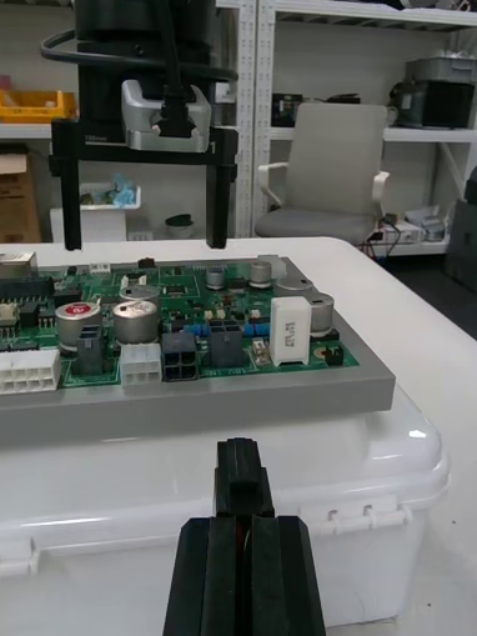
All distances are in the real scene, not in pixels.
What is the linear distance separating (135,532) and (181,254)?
0.676 metres

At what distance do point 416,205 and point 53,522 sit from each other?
11.394 ft

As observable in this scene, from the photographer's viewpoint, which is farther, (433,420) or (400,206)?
(400,206)

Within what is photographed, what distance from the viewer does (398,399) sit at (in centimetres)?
23.2

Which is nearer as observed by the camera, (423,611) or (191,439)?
(191,439)

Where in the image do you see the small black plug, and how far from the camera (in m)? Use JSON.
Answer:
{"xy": [242, 481], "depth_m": 0.113}

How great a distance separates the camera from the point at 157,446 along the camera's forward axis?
0.184m

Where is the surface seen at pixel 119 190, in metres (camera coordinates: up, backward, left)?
(0.685, -2.640, 0.638)

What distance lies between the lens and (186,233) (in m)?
3.040

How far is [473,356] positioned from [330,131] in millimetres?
1994

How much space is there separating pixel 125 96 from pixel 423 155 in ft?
10.966

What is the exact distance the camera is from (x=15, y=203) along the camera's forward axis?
2.447 meters

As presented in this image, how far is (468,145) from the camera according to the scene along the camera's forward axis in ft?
9.461

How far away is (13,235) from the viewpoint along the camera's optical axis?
8.239ft

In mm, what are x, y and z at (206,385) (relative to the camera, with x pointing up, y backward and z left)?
(-24, -178, 11)

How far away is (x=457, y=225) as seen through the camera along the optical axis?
9.289 feet

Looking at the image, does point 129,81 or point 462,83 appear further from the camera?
point 462,83

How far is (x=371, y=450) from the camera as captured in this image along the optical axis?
0.665 ft
